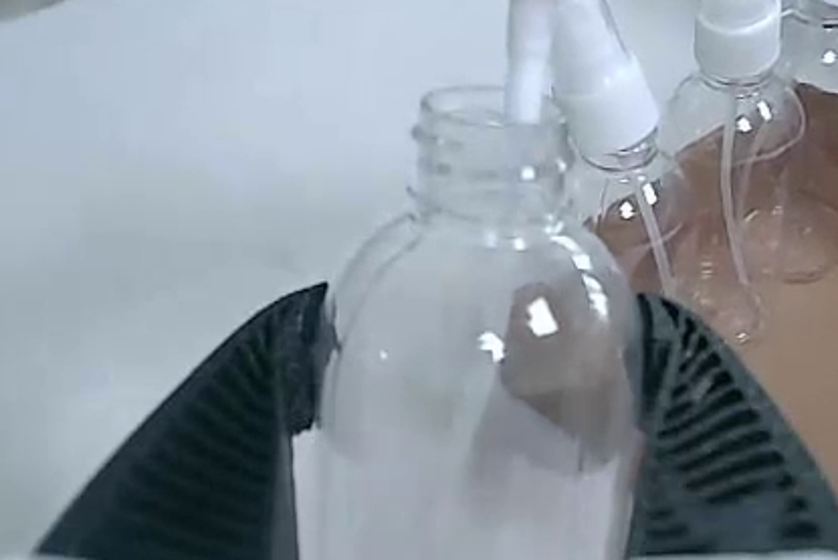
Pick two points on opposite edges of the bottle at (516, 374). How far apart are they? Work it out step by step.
Physical size ≈ 3.9 cm
Endpoints: (328, 371), (639, 377)
Size in the image = √((639 - 328)² + (377 - 371)²) = 311 px
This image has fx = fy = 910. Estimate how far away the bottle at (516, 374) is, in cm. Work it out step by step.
Depth = focal length · physical size / size in the image = 910 · 3.9 / 311 = 11.4 cm
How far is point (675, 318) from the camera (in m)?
0.120
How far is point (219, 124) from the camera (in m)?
0.462
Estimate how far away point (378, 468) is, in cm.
11.5
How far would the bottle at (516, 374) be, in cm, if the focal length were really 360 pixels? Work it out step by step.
Depth = focal length · physical size / size in the image = 360 · 3.9 / 311 = 4.5 cm
